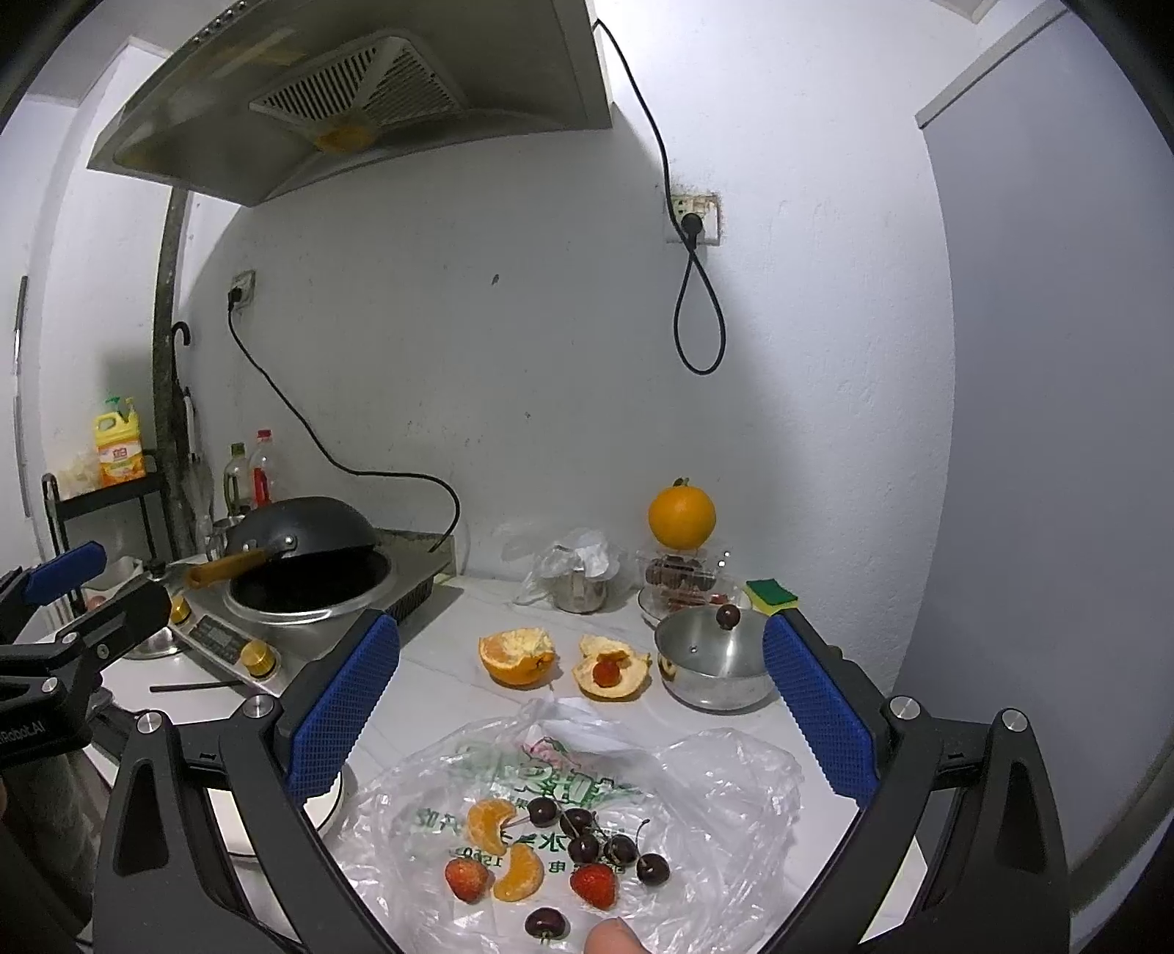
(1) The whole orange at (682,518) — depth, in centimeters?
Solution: 58.6cm
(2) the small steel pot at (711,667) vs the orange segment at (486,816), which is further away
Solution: the small steel pot
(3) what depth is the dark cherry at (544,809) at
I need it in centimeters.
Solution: 30.3cm
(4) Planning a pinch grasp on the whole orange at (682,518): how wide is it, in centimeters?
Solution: 9.0cm
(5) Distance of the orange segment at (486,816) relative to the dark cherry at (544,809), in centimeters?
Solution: 4.8cm
